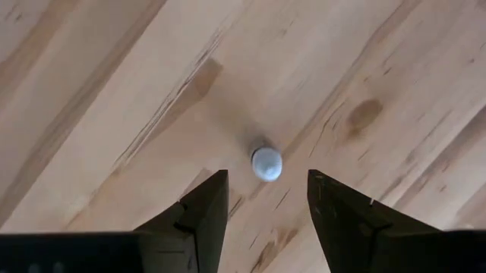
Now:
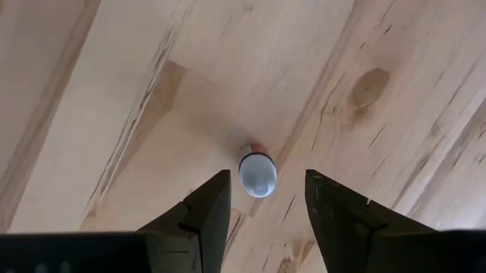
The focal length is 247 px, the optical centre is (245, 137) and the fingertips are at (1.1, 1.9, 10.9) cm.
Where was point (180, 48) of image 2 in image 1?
[222, 50]
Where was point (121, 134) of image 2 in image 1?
[156, 111]
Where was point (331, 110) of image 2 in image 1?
[332, 125]
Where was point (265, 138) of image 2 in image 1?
[275, 137]
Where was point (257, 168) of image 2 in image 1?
[269, 157]
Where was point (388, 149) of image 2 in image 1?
[371, 166]
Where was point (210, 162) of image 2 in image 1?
[224, 152]
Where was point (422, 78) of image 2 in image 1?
[407, 115]
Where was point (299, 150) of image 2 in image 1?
[300, 154]
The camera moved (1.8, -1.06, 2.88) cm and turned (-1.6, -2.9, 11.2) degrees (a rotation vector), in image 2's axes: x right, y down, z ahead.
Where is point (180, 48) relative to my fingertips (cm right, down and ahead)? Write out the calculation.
In image 1: (222, 50)
Lens distortion: small
With the camera's turn undone = (222, 50) rotated by (1.6, 2.9, -11.2) degrees = (217, 48)
Parallax in x = 217 - 180 = 37 px
Pixels from centre = 217 - 245 = -28 px
Depth = (focal length * move right - pixels from centre * move ahead) / parallax = (247 * 1.8 - (-28) * 2.88) / 37 = (444.6 - (-80.64)) / 37 = 525.24 / 37 = 14.2 cm
Right of the camera = (x - centre x) * depth / focal length = (180 - 245) * 14.2 / 247 = -3.7 cm
Down from the camera = (y - centre y) * depth / focal length = (48 - 137) * 14.2 / 247 = -5.1 cm
Offset = (right, down, depth) - fingertips = (-3.7, -5.1, 14.2) - (1.1, 1.9, 10.9) = (-4.8, -7.0, 3.3) cm
Would the fingertips close on that exact spot? no
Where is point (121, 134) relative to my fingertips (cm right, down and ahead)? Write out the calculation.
In image 1: (156, 111)
Lens distortion: small
With the camera's turn undone = (156, 111) rotated by (1.6, 2.9, -11.2) degrees = (166, 121)
Parallax in x = 166 - 121 = 45 px
Pixels from centre = 166 - 245 = -79 px
Depth = (focal length * move right - pixels from centre * move ahead) / parallax = (247 * 1.8 - (-79) * 2.88) / 45 = (444.6 - (-227.52)) / 45 = 672.12 / 45 = 14.9 cm
Right of the camera = (x - centre x) * depth / focal length = (121 - 245) * 14.9 / 247 = -7.5 cm
Down from the camera = (y - centre y) * depth / focal length = (134 - 137) * 14.9 / 247 = -0.2 cm
Offset = (right, down, depth) - fingertips = (-7.5, -0.2, 14.9) - (1.1, 1.9, 10.9) = (-8.6, -2.1, 4.0) cm
Would the fingertips close on that exact spot? no
